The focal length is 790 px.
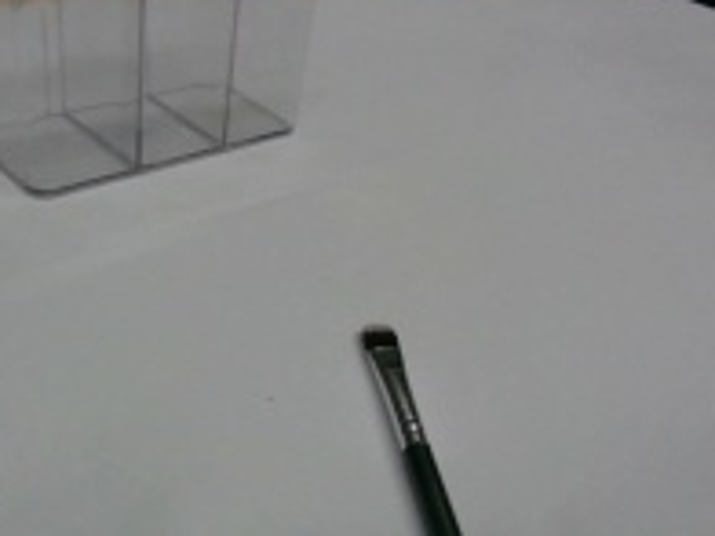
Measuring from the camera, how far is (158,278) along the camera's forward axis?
0.251 meters

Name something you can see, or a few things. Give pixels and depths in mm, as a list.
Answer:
- brush [443,515]: 191 mm

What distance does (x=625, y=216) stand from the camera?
34.8cm

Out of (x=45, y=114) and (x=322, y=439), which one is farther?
(x=45, y=114)

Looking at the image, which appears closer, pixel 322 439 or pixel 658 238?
pixel 322 439

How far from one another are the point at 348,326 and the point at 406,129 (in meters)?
0.159

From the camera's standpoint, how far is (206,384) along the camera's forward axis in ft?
0.706

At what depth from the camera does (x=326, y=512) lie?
7.38 inches

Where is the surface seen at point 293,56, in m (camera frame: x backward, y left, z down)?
(-0.335, 0.027, -0.087)

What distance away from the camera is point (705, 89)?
1.661 ft

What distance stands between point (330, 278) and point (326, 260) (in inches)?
0.45

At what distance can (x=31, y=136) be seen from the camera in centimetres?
26.6

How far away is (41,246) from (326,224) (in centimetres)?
10.2

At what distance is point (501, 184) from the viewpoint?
352 millimetres

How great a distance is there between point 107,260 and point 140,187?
0.050 m

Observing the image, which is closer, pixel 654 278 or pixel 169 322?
pixel 169 322

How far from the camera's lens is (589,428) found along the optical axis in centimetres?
23.2

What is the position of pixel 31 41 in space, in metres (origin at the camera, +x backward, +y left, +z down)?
(-0.254, 0.106, -0.073)
